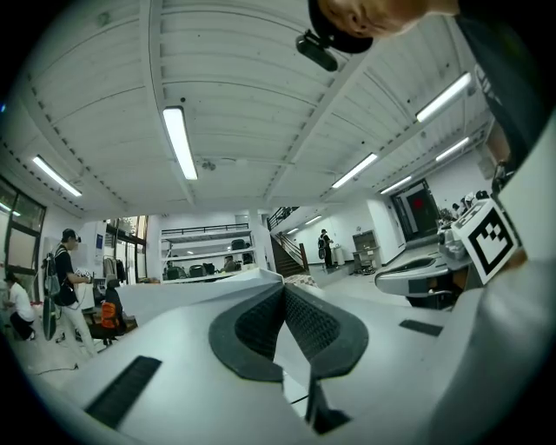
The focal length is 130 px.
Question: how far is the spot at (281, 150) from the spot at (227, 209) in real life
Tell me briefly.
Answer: Straight line: 7 feet.

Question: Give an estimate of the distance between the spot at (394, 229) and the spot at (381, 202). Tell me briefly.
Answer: 4 feet or so.

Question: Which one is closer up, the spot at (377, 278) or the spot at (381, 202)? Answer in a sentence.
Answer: The spot at (377, 278) is nearer.

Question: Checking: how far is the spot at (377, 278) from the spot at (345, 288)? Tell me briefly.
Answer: 11 feet

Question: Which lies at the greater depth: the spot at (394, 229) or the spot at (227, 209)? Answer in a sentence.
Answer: The spot at (394, 229) sits farther back.

